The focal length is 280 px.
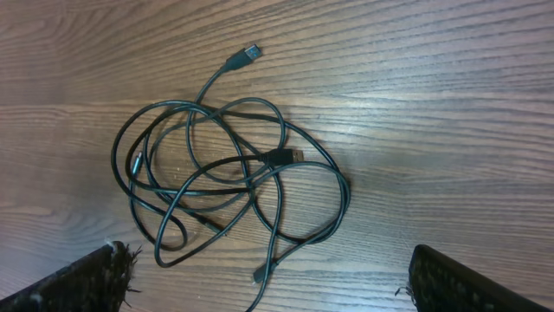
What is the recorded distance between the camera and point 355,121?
0.874 ft

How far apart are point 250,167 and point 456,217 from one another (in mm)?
201

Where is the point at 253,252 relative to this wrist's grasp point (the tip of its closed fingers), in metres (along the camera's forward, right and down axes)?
(0.223, -0.024, 0.076)

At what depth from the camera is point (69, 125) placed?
406 mm

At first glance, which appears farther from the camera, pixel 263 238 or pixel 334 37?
pixel 263 238

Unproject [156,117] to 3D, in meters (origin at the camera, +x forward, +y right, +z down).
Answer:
(0.349, -0.148, -0.046)

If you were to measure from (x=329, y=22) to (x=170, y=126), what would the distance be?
215 mm

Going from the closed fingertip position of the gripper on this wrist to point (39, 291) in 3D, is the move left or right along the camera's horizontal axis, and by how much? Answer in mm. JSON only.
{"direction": "left", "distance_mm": 51}

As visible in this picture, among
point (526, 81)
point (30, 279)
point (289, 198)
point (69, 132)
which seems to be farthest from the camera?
point (30, 279)

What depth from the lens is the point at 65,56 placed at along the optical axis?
1.304ft

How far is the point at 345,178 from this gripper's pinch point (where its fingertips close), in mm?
190

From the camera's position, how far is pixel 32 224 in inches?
18.07

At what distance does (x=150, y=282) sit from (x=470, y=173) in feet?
1.298

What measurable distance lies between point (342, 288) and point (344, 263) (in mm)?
27

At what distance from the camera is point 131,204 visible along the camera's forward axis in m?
0.375

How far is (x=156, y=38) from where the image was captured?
0.339m

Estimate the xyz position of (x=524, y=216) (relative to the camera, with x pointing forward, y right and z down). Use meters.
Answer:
(0.227, 0.203, 0.050)

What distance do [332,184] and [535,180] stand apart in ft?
0.528

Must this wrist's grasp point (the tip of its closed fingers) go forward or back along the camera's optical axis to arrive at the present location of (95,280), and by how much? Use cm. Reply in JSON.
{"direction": "back", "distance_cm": 2.3}

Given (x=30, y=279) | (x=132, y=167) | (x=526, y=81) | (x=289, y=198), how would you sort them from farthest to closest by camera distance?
(x=30, y=279)
(x=132, y=167)
(x=289, y=198)
(x=526, y=81)

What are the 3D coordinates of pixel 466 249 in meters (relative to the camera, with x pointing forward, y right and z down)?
(0.243, 0.167, 0.083)

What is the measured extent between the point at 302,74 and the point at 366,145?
0.094 m

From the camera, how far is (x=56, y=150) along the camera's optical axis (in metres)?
0.422

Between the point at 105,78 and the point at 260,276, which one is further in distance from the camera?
the point at 105,78

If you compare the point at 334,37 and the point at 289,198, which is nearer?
the point at 334,37

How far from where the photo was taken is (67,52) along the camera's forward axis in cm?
39.5

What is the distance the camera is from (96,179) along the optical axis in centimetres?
39.6
